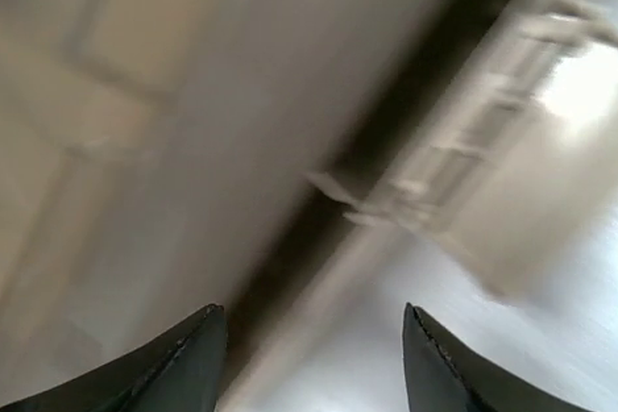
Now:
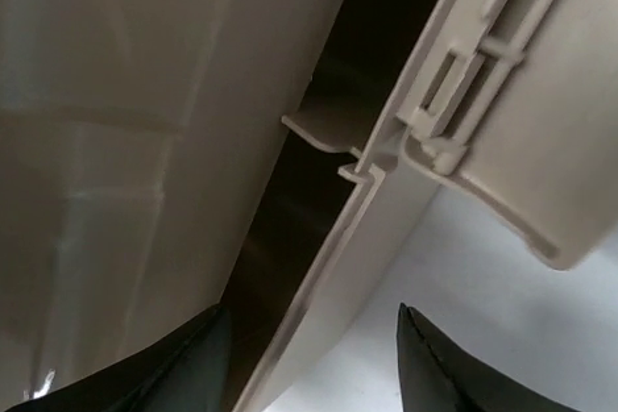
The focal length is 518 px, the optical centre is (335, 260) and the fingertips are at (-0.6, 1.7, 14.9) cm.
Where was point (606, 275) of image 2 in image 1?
[512, 322]
